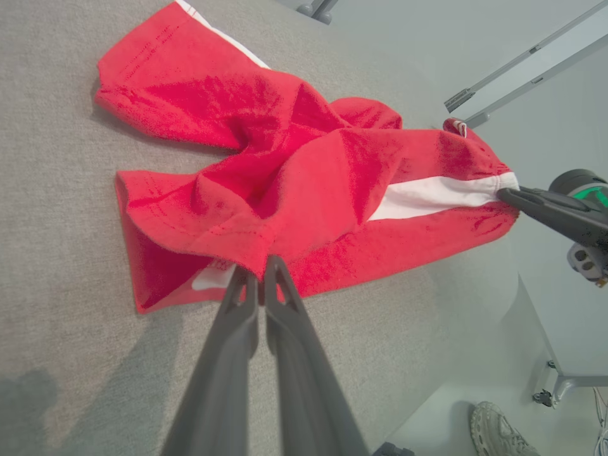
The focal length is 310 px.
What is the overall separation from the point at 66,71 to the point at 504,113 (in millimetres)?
1586

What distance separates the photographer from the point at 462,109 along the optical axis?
4.876ft

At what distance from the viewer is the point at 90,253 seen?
14.1cm

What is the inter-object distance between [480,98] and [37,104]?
1.667 metres

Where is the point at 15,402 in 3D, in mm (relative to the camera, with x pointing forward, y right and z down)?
(109, -114, 70)

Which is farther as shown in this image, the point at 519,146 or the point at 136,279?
the point at 519,146

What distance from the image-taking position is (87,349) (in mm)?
131

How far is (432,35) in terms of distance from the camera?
1025 mm

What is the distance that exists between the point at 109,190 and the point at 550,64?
5.416ft

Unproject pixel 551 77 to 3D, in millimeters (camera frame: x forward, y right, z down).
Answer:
(1243, 940, -572)

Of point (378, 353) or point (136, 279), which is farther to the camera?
point (378, 353)

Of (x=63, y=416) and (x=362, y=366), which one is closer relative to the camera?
(x=63, y=416)

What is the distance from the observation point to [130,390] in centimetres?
14.0

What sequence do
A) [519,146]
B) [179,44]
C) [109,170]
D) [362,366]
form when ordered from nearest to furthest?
[109,170]
[179,44]
[362,366]
[519,146]

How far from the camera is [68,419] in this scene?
12.1cm

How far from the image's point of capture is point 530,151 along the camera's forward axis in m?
1.303

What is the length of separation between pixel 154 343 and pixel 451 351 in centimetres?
34.1

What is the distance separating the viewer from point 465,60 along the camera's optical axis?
1.230 metres

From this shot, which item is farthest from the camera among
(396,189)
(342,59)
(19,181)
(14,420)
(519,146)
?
(519,146)

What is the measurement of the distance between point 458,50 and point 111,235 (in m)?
1.363

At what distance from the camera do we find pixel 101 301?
0.140 meters

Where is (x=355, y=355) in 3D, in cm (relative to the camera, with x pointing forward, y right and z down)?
(26.5, 4.2, 10.4)

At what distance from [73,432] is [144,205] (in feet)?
0.346
